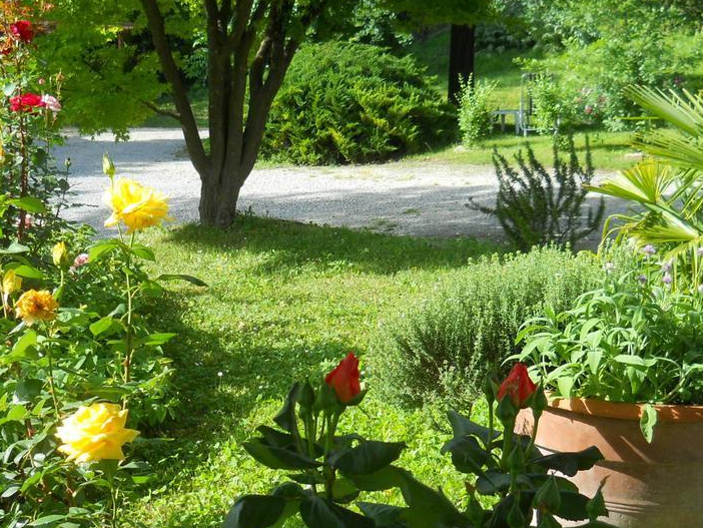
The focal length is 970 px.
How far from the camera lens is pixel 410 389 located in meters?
4.52

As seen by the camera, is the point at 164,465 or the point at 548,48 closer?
the point at 164,465

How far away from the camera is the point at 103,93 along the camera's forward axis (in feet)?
31.0

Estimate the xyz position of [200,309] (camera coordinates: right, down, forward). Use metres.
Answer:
(-1.05, 0.31, 6.74)

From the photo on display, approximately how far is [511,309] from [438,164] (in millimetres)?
11835

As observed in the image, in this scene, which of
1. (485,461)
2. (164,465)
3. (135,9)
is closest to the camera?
(485,461)

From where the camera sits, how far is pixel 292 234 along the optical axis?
9.62 meters

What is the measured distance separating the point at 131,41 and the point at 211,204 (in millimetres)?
7199

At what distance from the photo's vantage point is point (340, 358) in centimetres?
531

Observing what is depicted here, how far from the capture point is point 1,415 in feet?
7.96

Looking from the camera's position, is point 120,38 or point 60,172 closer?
point 60,172

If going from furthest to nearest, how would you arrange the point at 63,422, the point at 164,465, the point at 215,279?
1. the point at 215,279
2. the point at 164,465
3. the point at 63,422

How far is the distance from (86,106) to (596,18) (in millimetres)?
10538

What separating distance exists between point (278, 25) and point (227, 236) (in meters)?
2.30

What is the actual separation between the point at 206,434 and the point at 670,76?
13176mm

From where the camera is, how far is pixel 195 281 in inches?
87.5

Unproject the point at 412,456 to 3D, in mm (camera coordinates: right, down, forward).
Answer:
(246, 782, 3950)

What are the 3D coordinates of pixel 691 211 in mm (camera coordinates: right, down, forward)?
(1583, -241, 4653)

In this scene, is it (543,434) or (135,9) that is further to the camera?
(135,9)

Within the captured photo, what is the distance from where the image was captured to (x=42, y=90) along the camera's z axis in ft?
18.5

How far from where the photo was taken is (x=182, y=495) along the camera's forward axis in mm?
3737

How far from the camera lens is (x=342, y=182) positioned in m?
14.6

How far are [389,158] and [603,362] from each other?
14124 millimetres
